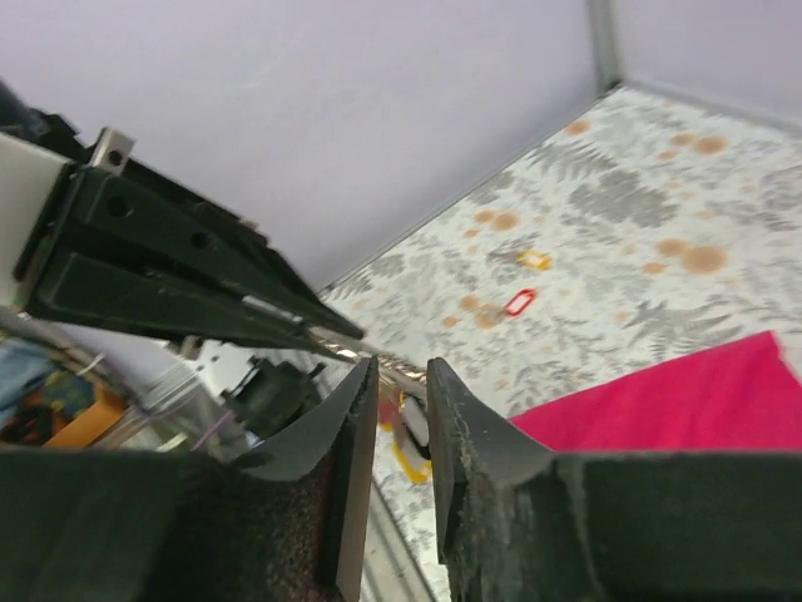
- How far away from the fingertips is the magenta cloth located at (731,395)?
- 435 millimeters
